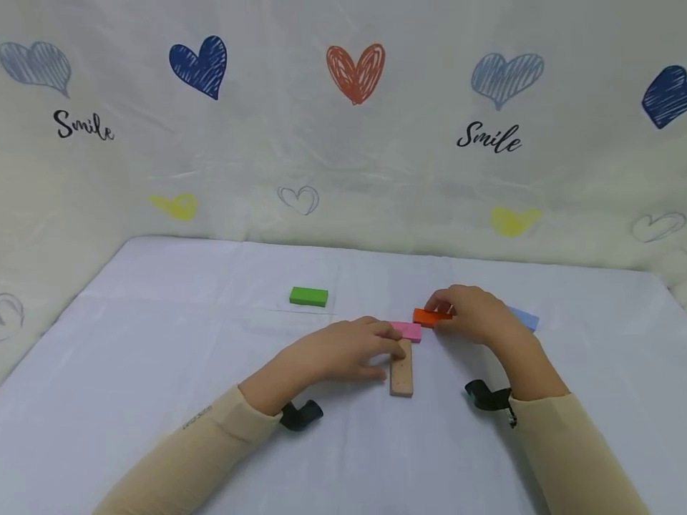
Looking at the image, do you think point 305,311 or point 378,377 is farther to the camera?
point 305,311

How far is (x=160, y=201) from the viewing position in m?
0.601

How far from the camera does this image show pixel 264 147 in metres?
0.552

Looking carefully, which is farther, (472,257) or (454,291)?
(472,257)

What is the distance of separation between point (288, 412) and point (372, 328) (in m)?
0.149

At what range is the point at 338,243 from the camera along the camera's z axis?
693 mm

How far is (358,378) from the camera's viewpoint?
390 millimetres

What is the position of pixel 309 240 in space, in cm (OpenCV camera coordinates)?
(-7.0, -4.0, 70.1)

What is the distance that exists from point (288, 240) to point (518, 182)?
44.0cm

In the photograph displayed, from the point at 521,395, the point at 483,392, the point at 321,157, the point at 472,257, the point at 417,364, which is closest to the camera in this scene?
the point at 521,395

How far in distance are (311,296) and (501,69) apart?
442 millimetres

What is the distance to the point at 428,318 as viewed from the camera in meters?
0.528

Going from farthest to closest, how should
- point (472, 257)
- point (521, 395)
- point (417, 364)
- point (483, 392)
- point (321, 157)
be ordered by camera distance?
point (472, 257), point (321, 157), point (417, 364), point (483, 392), point (521, 395)

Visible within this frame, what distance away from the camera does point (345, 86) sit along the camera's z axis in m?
0.455

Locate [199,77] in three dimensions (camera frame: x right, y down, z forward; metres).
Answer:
(-0.206, -0.287, 0.484)

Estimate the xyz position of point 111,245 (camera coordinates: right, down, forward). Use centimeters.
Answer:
(-45.3, -2.6, 66.4)

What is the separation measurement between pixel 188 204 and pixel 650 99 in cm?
69.4

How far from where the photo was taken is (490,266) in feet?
2.074

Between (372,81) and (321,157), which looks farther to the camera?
(321,157)

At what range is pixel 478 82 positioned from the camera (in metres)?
0.428

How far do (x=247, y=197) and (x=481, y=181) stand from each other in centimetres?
41.3

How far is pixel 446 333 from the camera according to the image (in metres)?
0.499

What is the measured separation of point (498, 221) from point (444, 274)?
0.139 metres
